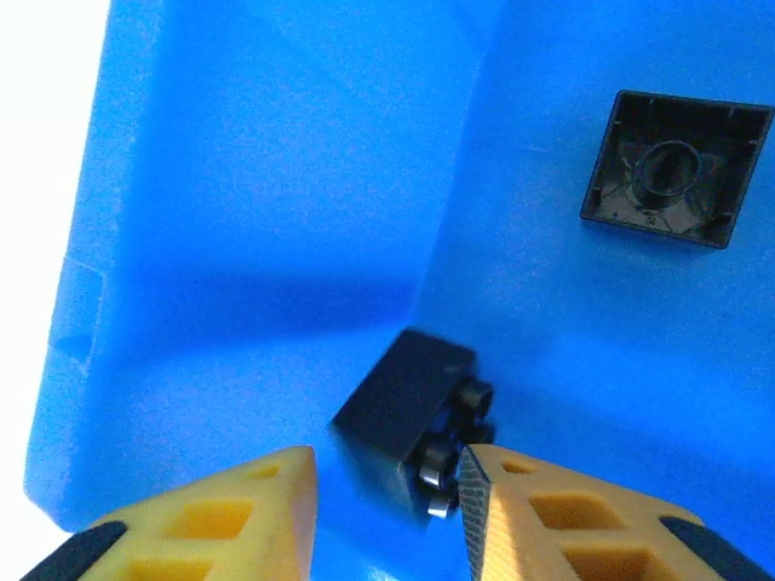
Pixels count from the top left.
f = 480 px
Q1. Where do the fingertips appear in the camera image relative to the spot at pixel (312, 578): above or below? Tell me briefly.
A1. The fingertips appear above the spot at pixel (312, 578) in the camera image.

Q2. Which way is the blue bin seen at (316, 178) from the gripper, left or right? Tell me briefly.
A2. Left, as far as I can tell.

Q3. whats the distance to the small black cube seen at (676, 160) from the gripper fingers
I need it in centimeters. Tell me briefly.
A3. Around 9.7 centimeters, I'd say.

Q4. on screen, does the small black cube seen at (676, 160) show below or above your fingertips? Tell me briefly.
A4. In the photo, the small black cube seen at (676, 160) is above the fingertips.

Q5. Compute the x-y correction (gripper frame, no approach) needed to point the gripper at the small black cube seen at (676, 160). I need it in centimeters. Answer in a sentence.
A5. It's 6.8 centimeters right and 5.1 centimeters up in the gripper's frame.

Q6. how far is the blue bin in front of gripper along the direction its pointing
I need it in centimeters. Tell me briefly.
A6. About 2.8 centimeters, forward only.

